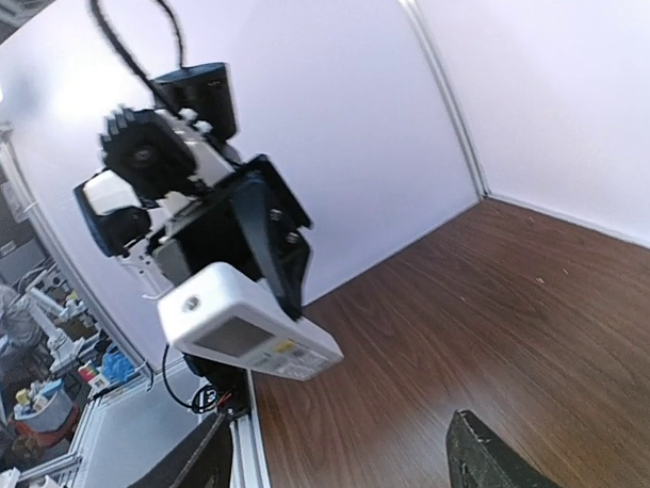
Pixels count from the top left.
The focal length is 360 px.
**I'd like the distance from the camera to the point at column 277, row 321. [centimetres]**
Its depth is about 16.5 cm.

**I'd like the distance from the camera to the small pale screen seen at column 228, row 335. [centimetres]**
Its depth is about 15.3 cm.

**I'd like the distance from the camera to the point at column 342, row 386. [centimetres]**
Its depth is about 55.3 cm.

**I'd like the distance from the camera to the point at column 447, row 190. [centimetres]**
Its depth is about 90.4 cm.

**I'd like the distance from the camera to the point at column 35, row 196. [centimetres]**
Its depth is about 65.1 cm.

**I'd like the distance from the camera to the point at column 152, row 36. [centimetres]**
Its depth is about 63.1 cm.

